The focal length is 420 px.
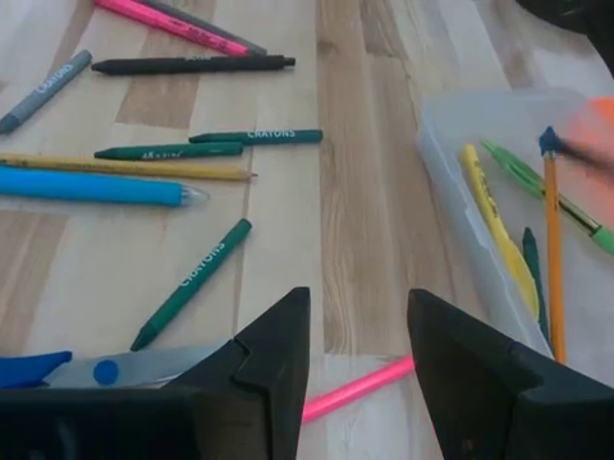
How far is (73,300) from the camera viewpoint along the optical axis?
0.673 ft

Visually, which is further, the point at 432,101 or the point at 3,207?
the point at 432,101

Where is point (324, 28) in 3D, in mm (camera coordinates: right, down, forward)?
(16, -180, 371)

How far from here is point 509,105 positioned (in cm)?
29.4

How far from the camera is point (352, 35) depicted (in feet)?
1.223

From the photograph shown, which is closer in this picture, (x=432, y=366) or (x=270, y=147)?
(x=432, y=366)

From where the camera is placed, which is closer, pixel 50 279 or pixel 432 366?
pixel 432 366

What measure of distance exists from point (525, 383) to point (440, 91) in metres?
0.328

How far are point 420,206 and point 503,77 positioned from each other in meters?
0.191

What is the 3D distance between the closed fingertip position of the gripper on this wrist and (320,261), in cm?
12.9

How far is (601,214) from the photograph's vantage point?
11.14 inches

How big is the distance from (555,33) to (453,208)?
0.321 metres

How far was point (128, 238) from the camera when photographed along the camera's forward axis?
0.749 feet

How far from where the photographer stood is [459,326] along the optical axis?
8.0 cm

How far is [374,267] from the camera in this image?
0.789ft

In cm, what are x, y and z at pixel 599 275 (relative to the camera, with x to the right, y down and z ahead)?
(18.6, 2.9, 25.7)

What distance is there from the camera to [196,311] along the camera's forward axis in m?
0.211

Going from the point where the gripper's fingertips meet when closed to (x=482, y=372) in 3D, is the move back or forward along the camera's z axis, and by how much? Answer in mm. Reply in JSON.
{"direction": "back", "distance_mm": 43}

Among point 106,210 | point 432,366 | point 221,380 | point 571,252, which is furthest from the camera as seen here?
point 571,252

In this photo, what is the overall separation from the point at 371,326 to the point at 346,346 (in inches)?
0.73

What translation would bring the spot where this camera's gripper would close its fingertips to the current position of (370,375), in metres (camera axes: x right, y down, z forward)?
(0.017, 0.052, 0.095)

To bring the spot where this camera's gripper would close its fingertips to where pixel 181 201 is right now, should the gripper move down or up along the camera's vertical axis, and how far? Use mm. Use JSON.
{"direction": "up", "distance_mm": 36}

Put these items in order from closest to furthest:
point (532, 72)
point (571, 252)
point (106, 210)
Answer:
point (106, 210)
point (571, 252)
point (532, 72)

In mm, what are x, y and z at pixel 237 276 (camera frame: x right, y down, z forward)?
(-37, 25, 225)

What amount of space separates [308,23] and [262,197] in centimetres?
20.2

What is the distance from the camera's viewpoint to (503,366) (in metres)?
0.064

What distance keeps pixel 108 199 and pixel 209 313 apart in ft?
0.287
